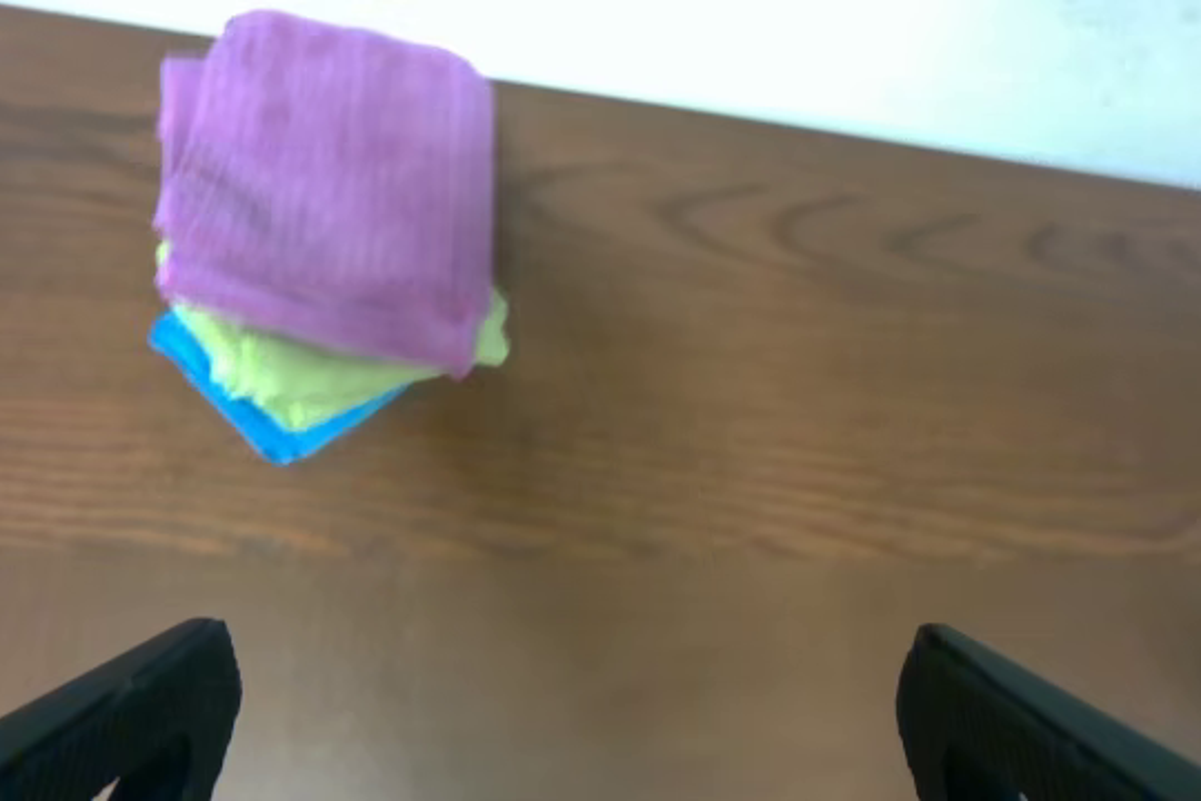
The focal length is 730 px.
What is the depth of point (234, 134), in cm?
32.0
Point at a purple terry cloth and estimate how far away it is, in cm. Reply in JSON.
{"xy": [325, 199], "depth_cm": 32.6}
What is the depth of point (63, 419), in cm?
38.6
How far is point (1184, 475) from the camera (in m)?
0.557
